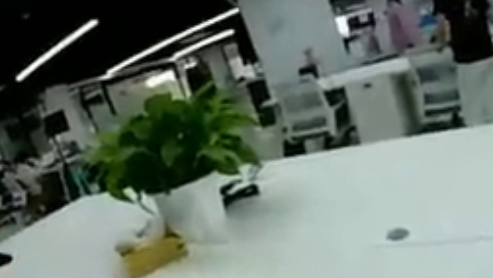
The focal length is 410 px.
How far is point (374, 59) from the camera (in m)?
5.008
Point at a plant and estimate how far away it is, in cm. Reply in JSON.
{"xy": [182, 141], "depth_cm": 83.9}
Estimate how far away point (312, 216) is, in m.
0.806
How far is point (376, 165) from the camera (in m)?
0.948
